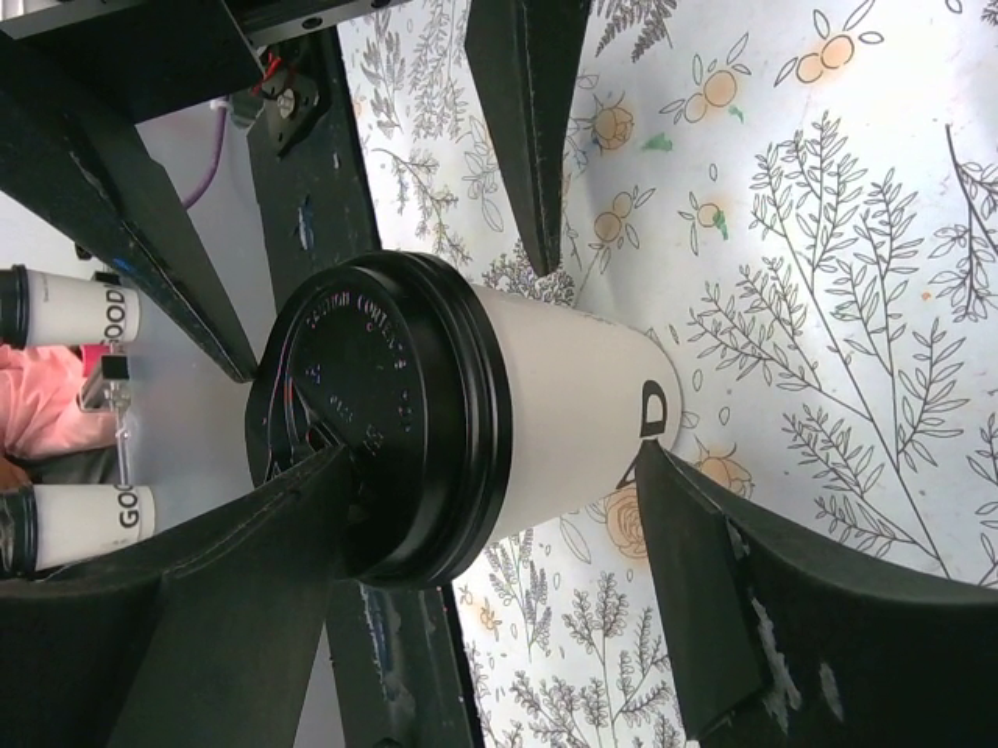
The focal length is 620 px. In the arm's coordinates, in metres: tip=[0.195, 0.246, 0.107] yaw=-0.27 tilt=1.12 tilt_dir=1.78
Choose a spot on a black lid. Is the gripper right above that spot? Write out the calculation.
Black lid: pixel (396, 370)
Spot straight below the gripper: (493, 459)
Gap right in the image ≈ -0.005 m
Gap up in the image ≈ 0.021 m
Image right, in the arm's axes = (cos(yaw), sin(yaw)) = (cos(-0.27), sin(-0.27)) = (0.964, -0.267)
Image up, in the arm's axes = (-sin(yaw), cos(yaw)) = (0.267, 0.964)
Move = gap right × image right + gap up × image up = -0.005 × (0.964, -0.267) + 0.021 × (0.267, 0.964) = (0.001, 0.022) m
Goal = tip + move = (0.195, 0.246) + (0.001, 0.022) = (0.196, 0.268) m
Distance to move = √(0.001² + 0.022²) = 0.022 m
Lined up (within 0.02 m)? 0.022 ≥ 0.02, so no
